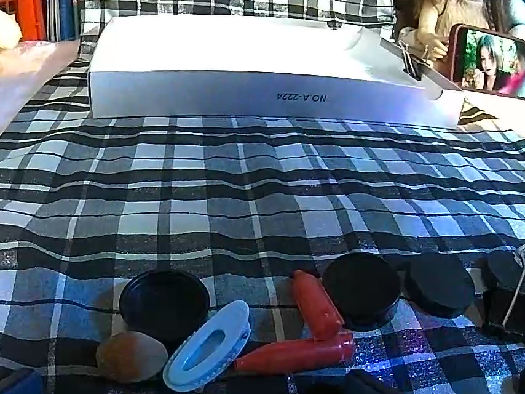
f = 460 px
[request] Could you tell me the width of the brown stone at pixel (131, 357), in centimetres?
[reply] 2.3 cm
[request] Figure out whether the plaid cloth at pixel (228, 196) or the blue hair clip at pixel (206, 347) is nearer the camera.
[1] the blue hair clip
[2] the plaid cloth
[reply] [1]
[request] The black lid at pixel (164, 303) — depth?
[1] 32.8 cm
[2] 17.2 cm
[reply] [2]
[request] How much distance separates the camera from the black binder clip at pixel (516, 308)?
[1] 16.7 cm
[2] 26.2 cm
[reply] [1]
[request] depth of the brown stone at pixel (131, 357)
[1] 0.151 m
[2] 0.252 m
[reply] [1]
